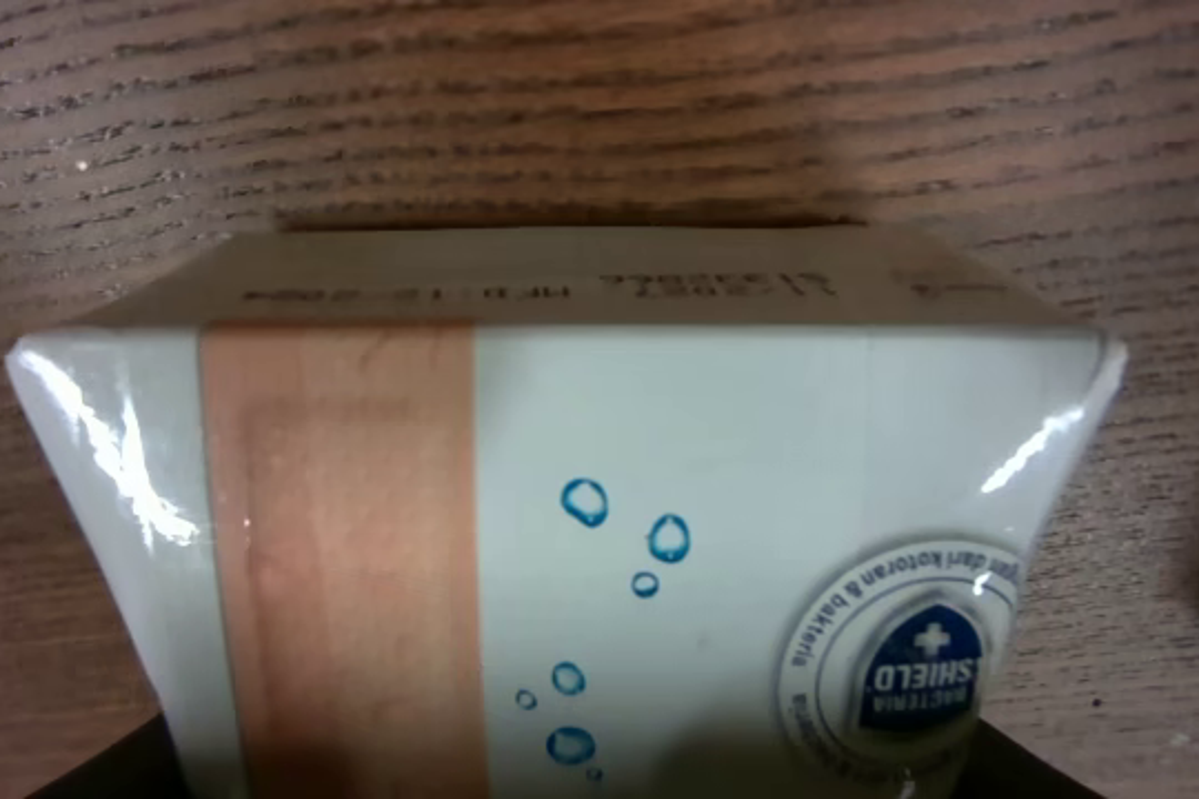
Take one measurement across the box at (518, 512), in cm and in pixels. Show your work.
True size: about 7.3 cm
Edge pixels: (77, 515), (1049, 510)
Apparent size = sqrt((1049 - 77)^2 + (515 - 510)^2) = 972 px
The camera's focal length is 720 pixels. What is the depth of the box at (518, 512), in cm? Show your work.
Depth = focal length * true size / apparent size = 720 * 7.3 / 972 = 5.4 cm
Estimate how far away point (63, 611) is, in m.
0.11
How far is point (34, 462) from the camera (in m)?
0.10
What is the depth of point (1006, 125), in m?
0.08
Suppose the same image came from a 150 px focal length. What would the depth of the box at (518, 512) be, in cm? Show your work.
Depth = focal length * true size / apparent size = 150 * 7.3 / 972 = 1.1 cm
